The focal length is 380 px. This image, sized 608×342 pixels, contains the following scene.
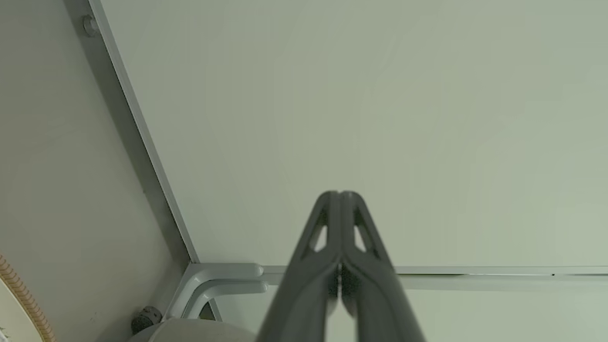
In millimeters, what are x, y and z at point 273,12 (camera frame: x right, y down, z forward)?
(-46, -248, 592)

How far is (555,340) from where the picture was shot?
0.89 meters

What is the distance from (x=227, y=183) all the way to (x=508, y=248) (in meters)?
0.62

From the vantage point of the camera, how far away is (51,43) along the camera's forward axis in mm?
619

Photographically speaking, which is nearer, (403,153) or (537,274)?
(403,153)

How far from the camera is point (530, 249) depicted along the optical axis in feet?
2.51

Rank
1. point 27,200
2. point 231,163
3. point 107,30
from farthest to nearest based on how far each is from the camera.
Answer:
point 231,163, point 107,30, point 27,200

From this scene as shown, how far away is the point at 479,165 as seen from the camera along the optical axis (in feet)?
2.23

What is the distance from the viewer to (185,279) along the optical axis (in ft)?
3.08

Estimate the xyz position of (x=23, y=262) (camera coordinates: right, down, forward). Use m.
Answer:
(-0.409, 0.133, 0.555)

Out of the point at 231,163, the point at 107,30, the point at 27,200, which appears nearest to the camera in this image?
the point at 27,200

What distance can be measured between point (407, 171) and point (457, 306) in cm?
40.1

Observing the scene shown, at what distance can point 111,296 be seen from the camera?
0.73 meters

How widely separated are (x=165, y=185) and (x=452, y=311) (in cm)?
73.0

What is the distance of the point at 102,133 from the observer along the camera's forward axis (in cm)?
72.9

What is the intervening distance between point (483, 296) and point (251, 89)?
2.286 feet

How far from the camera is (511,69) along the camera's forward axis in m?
0.57

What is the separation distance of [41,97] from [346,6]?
494 mm

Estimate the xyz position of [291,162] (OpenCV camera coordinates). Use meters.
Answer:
(-0.023, -0.017, 0.735)

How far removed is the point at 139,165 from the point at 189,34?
1.122ft

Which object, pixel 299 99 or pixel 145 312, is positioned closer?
pixel 299 99

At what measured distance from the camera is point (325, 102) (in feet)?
2.16

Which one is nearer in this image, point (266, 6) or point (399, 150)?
point (266, 6)
